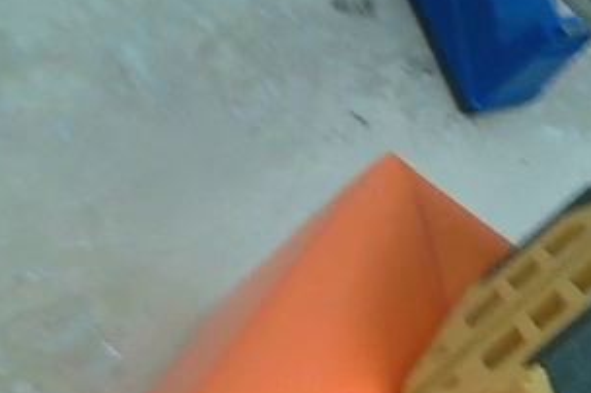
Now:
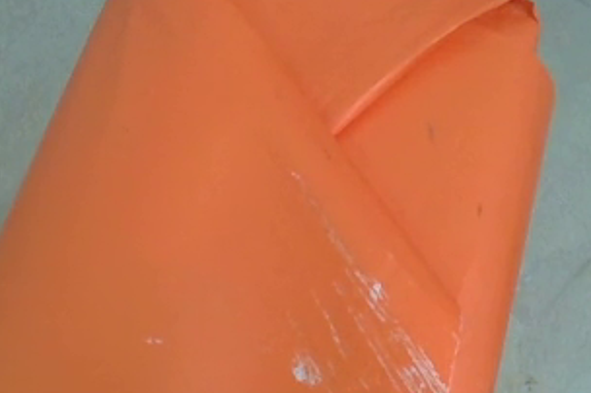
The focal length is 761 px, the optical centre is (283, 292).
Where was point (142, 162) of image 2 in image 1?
[350, 297]
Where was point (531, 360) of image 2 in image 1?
out of view
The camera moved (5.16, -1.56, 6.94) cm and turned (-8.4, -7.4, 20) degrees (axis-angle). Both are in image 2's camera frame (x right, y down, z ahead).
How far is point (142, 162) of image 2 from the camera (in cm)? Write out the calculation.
Match in image 1: (350, 297)
Lens distortion: small
Without the rotation = (350, 297) rotated by (8.4, 7.4, -20) degrees = (428, 144)
Shift in x = 428 − 142 = 286 px
Pixels from centre = 428 − 283 = 145 px
Depth = (focal length × move right − pixels from centre × move ahead) / shift = (761 × 5.16 − 145 × 6.94) / 286 = (3926.76 − 1006.3) / 286 = 2920.46 / 286 = 10.2 cm
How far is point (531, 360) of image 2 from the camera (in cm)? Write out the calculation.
Match in image 1: out of view, so can't triangulate
Estimated depth ≈ 27.6 cm
